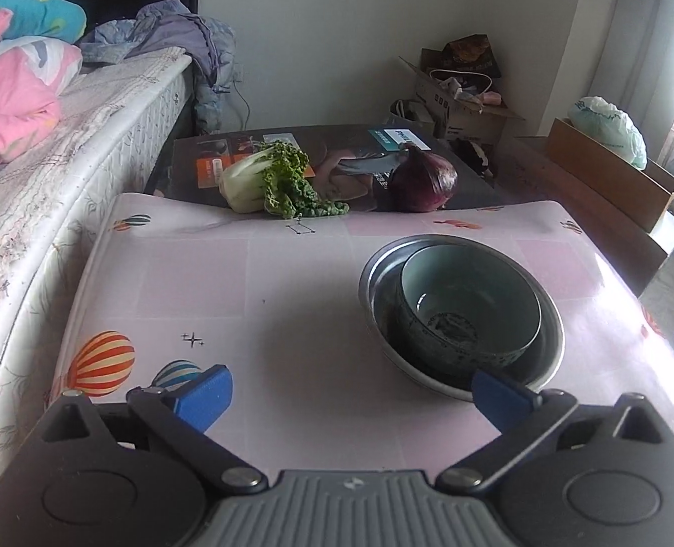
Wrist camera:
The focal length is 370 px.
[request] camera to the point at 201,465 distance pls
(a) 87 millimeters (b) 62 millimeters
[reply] (b)
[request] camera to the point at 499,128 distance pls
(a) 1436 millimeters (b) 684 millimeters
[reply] (a)
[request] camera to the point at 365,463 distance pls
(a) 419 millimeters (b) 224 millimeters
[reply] (b)
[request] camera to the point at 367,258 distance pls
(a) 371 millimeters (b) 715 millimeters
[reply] (a)
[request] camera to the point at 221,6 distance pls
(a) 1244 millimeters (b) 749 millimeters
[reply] (a)
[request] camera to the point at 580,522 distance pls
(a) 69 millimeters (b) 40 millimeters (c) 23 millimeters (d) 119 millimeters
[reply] (b)
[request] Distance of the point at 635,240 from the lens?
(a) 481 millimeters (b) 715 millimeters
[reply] (b)
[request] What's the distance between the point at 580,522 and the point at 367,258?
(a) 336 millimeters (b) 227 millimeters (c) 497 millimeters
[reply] (a)
